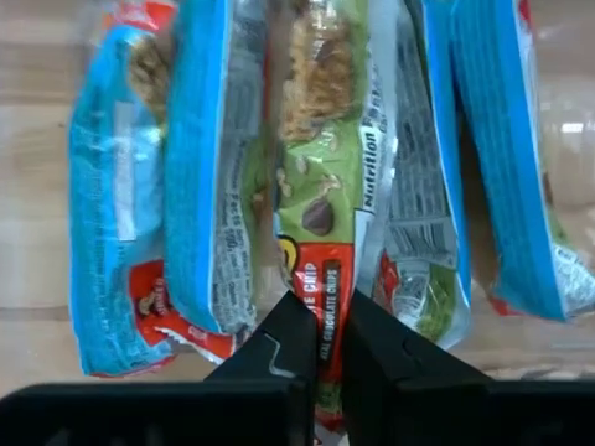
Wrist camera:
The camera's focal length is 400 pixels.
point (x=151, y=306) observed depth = 13.8 cm
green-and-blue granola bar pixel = (x=319, y=186)
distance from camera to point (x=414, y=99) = 12.4 cm
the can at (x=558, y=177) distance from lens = No can visible
